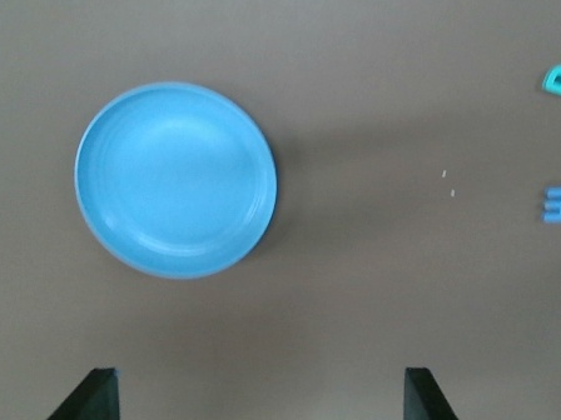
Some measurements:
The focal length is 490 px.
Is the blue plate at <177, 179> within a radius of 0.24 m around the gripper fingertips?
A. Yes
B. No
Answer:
B
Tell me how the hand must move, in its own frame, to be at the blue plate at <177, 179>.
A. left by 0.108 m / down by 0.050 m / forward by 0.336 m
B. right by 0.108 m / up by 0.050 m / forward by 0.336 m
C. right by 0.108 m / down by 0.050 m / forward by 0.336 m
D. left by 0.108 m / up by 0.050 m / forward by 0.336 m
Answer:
D
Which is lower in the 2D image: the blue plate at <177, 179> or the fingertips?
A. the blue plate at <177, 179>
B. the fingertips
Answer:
B
